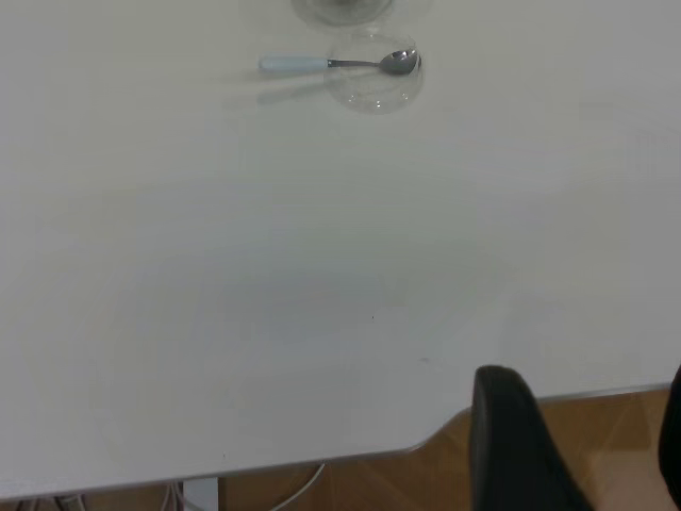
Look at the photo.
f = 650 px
The distance from the camera to the blue spoon at (x=335, y=64) comes out to 0.585 m.
The spot at pixel (x=605, y=276) appears at a camera distance of 0.510 m.
The range from the camera to the spot at pixel (x=88, y=368) is 0.471 m.
The distance between the lens and the spot at pixel (x=139, y=461) is 0.446 m.
In camera coordinates, the spot at pixel (x=314, y=135) has a depth of 0.557 m.
The camera is separated from the spot at pixel (x=77, y=151) by 0.544 m.
From the lens, the spot at pixel (x=433, y=246) is about 0.517 m away.
From where the picture was taken, the spot at pixel (x=444, y=220) is about 0.526 m away.
